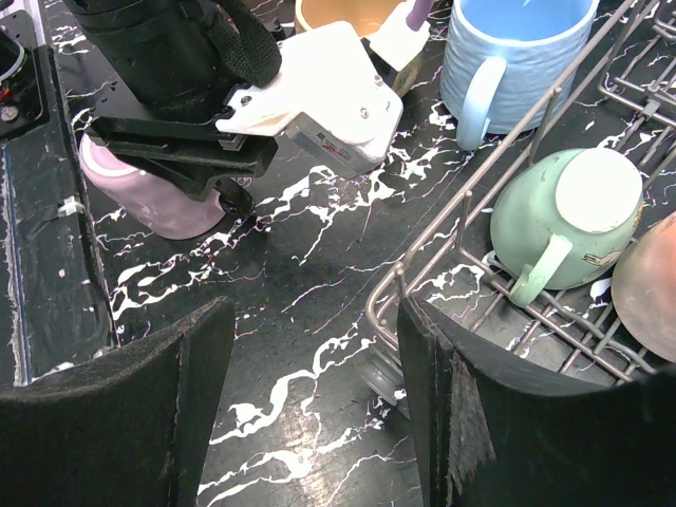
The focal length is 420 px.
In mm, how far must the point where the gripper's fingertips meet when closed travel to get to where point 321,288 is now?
164

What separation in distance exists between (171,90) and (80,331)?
0.805 feet

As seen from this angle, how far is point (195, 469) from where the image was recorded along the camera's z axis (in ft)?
0.356

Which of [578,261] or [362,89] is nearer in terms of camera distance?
[362,89]

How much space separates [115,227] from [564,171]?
1.160 ft

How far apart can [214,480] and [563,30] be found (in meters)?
0.400

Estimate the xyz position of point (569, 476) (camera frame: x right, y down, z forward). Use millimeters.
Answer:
(30, 28, 53)

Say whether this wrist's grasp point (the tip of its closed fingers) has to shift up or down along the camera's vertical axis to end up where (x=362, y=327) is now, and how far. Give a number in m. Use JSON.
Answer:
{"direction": "down", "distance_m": 0.033}

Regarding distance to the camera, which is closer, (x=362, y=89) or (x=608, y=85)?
(x=362, y=89)

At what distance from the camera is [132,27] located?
0.532 feet

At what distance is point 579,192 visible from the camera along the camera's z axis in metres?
0.225

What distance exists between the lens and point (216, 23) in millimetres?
177

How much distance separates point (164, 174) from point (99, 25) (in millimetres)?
103

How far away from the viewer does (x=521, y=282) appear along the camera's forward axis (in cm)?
25.1

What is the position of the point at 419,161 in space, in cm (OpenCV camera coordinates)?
(6.6, -7.9, 33.9)

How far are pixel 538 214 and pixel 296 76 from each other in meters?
0.157

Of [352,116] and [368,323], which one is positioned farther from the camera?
[368,323]

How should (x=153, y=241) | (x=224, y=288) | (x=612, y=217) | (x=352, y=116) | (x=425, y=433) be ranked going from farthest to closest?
(x=153, y=241) > (x=224, y=288) > (x=612, y=217) > (x=352, y=116) > (x=425, y=433)

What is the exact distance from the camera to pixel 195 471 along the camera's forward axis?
0.357 feet

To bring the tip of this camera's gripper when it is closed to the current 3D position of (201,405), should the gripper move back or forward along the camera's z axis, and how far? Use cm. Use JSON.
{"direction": "back", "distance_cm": 3.8}

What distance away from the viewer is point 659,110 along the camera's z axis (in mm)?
320

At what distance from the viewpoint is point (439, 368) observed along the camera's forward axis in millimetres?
99

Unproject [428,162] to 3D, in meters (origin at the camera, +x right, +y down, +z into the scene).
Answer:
(0.073, -0.078, 0.338)

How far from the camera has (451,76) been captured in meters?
0.317

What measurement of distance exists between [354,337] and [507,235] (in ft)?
0.406

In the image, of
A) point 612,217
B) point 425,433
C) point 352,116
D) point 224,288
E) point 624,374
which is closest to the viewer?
point 425,433

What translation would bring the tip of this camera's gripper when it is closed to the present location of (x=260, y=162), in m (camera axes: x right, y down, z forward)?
(-0.030, -0.063, 0.052)
